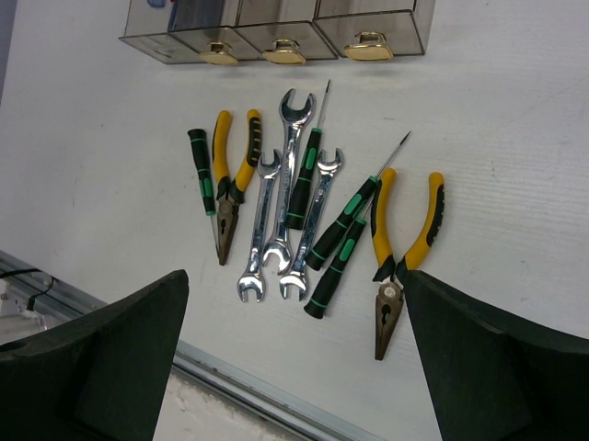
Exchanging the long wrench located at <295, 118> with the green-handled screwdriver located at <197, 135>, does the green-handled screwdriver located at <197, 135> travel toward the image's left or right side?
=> right
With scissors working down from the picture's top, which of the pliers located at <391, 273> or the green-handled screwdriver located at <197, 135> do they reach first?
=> the green-handled screwdriver
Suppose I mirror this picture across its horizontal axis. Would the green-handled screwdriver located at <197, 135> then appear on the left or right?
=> left
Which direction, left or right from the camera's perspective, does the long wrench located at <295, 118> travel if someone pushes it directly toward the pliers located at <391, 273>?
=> right
